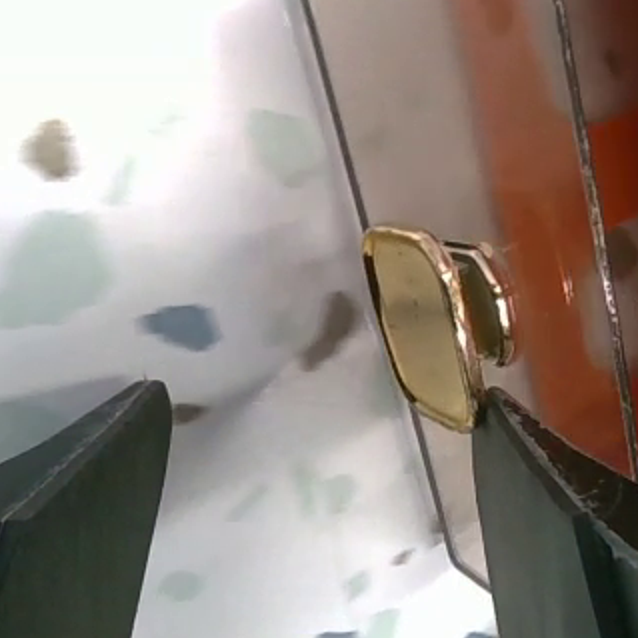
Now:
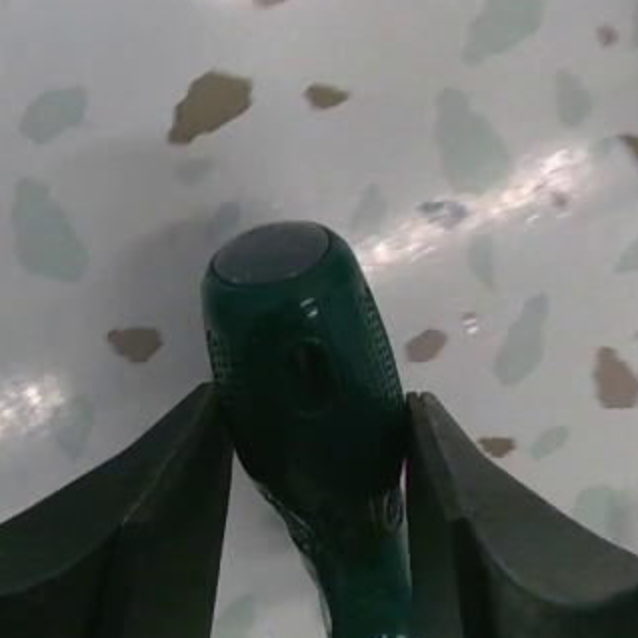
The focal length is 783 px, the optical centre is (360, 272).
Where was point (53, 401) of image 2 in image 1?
out of view
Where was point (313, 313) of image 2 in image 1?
moved
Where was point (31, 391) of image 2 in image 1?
out of view
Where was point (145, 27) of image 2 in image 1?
out of view
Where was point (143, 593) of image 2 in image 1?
on the gripper
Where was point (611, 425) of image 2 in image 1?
out of view
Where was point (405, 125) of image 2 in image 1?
out of view
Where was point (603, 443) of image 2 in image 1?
out of view
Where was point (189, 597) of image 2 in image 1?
on the gripper
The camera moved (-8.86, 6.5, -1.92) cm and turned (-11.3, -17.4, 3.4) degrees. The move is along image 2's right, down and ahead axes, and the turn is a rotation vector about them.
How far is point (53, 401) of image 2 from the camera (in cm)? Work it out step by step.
In image 1: out of view, so can't triangulate
Depth ≈ 16.4 cm
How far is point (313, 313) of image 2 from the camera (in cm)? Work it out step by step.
In image 1: it moved, so can't triangulate
Depth ≈ 12.4 cm
